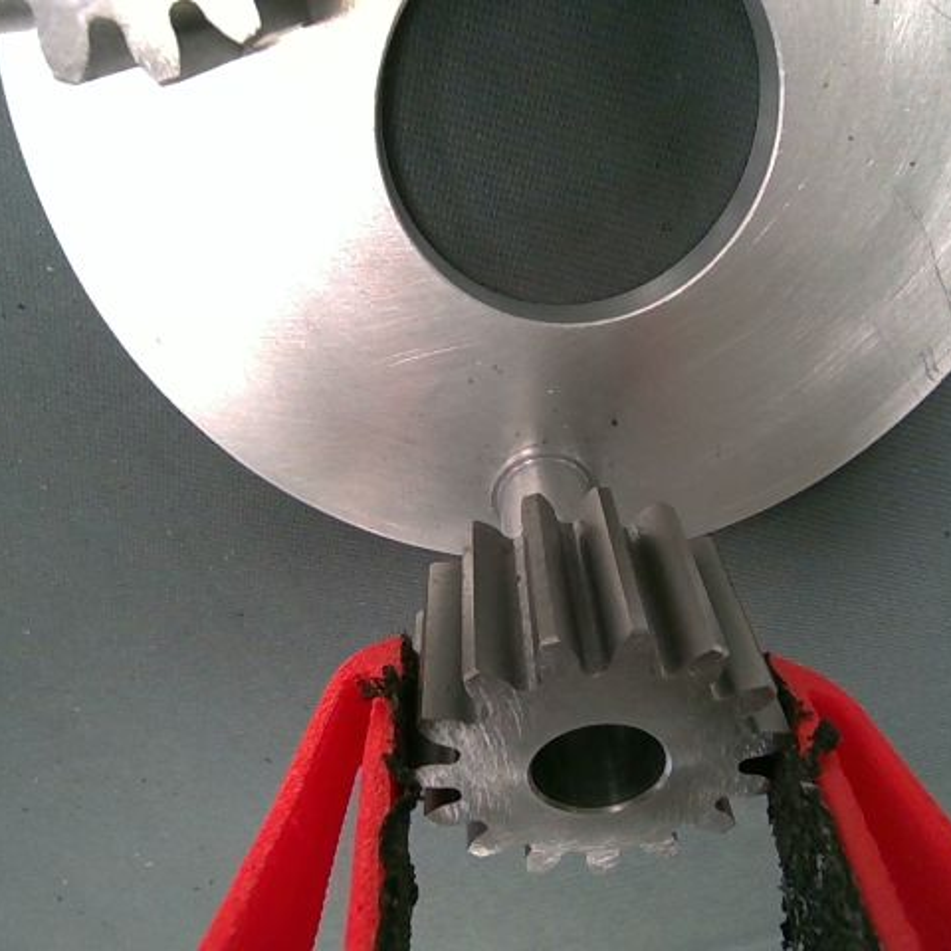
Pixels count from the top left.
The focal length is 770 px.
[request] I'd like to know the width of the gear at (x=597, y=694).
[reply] Something like 0.035 metres.
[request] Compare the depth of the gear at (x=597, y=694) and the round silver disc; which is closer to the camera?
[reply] The gear is closest.
